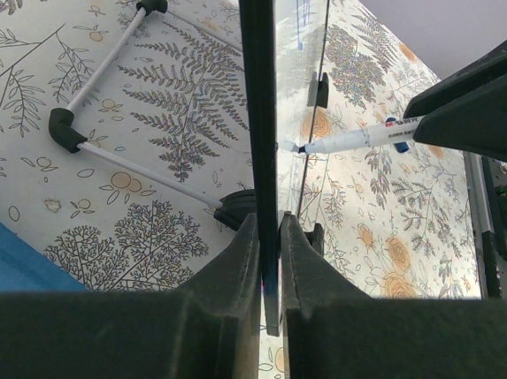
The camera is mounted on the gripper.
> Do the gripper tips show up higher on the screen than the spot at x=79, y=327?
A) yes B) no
A)
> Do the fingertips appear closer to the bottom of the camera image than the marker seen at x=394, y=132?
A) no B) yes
B)
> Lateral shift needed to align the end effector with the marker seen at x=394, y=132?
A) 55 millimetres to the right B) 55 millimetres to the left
A)
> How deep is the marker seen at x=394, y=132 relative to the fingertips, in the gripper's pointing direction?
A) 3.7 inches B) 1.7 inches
B)
